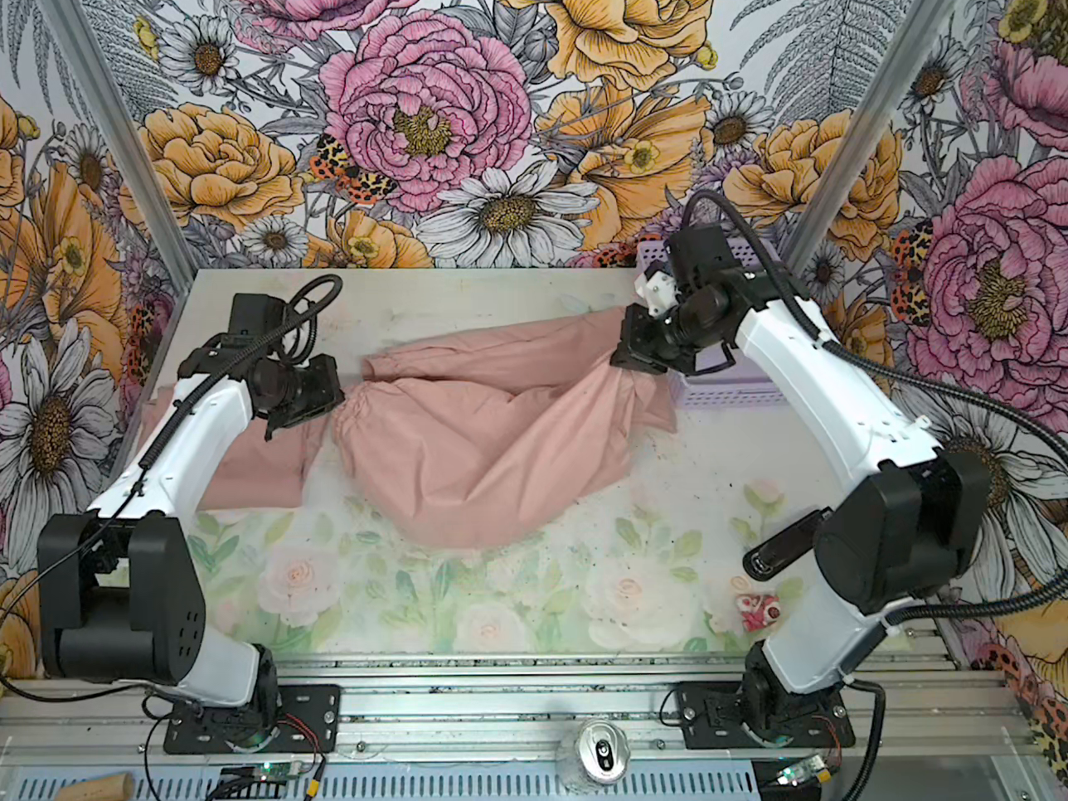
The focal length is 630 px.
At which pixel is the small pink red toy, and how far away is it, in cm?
(757, 613), 79.7 cm
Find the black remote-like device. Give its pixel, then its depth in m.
(759, 563), 0.870 m
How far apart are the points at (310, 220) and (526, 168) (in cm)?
41.2
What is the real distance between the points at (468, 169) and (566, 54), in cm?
24.9
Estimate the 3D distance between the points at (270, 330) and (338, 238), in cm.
53.7
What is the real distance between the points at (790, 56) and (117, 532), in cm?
105.4
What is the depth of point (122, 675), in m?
0.442
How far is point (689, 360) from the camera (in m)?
0.772
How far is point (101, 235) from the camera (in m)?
0.991
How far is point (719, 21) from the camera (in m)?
0.906
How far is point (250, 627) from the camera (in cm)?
82.8
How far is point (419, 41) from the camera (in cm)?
93.2
